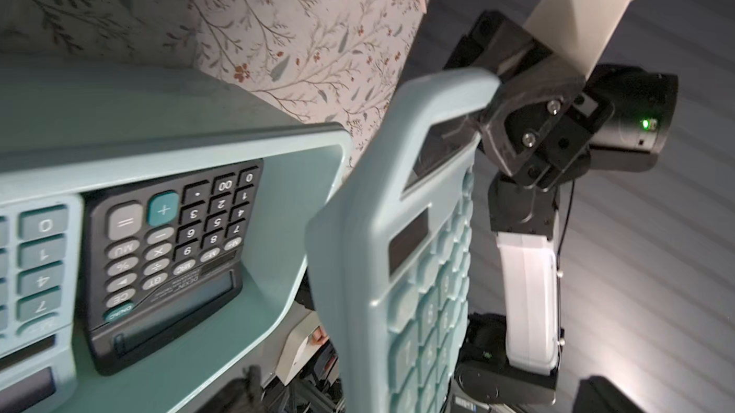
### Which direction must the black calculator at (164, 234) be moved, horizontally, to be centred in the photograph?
right

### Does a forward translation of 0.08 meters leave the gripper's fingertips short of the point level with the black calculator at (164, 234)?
yes

